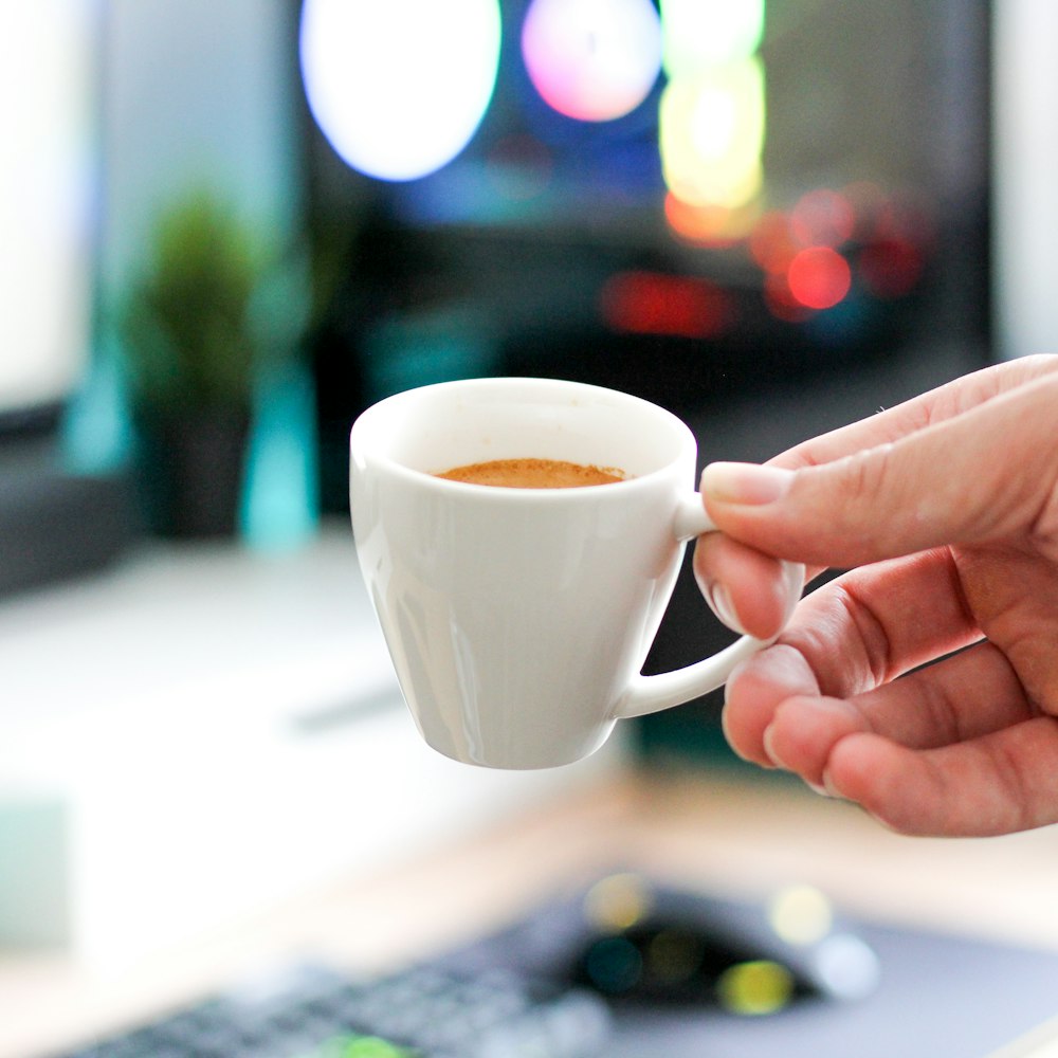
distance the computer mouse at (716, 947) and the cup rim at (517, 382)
Somewhere around 44.7 cm.
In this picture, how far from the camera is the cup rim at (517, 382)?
48.1 cm.
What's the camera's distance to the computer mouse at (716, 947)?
Roughly 88.0 cm from the viewpoint.
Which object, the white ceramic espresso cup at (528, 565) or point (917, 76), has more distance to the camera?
point (917, 76)
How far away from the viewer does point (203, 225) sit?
Depth: 109.7 cm.
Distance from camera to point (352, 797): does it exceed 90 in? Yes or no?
No.
